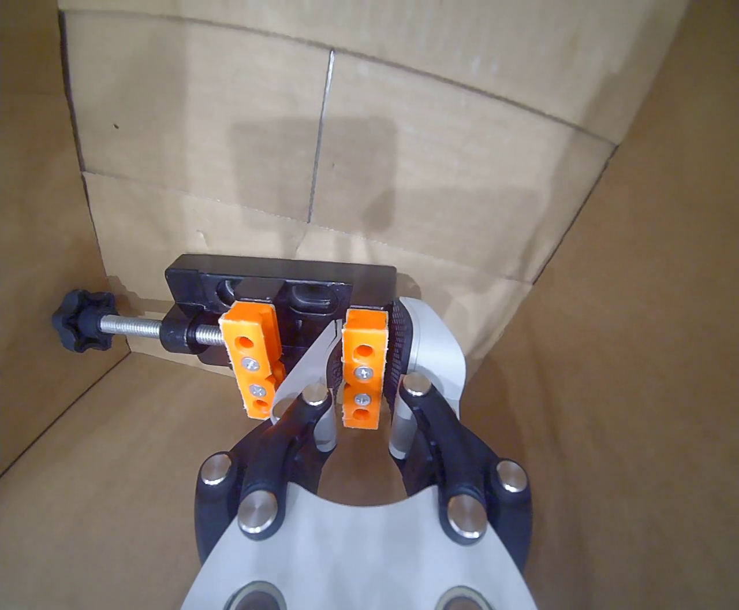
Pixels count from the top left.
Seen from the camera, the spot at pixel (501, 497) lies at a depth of 5.3 cm.
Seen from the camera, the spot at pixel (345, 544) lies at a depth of 4.7 cm.
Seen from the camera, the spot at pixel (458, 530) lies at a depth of 4.5 cm.
